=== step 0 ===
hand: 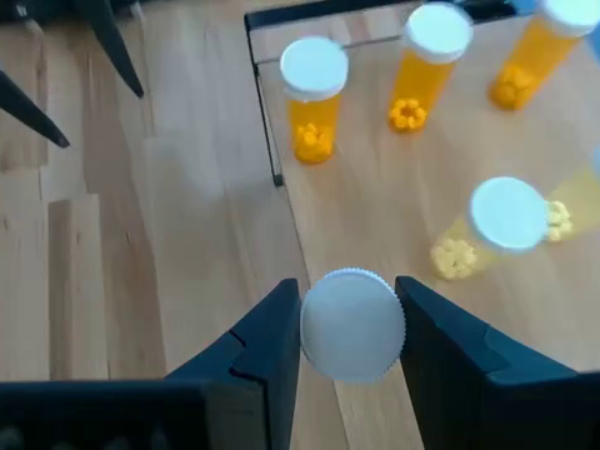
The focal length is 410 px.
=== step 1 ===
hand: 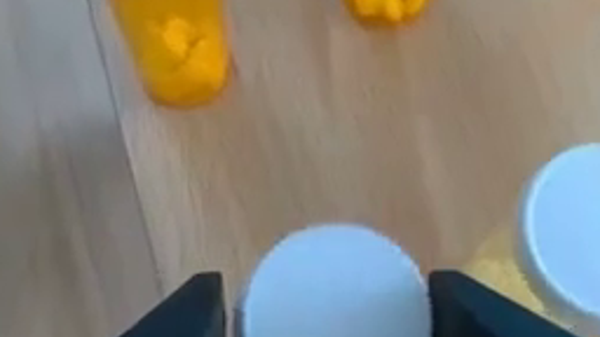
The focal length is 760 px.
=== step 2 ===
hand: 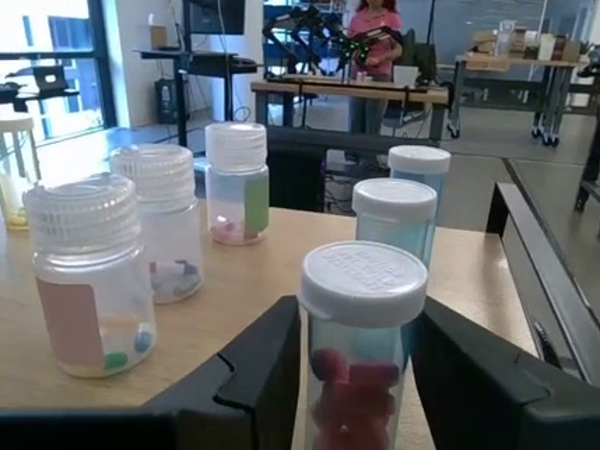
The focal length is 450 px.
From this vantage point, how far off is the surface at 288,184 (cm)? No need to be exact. 279 cm or so.
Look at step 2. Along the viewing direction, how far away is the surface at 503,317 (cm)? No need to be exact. It's roughly 19 cm from the lens.
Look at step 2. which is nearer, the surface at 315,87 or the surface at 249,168 The surface at 249,168 is nearer.
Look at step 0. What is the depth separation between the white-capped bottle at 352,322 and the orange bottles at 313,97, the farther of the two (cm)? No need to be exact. 6 cm behind.
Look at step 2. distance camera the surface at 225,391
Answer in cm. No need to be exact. Maybe 6 cm.
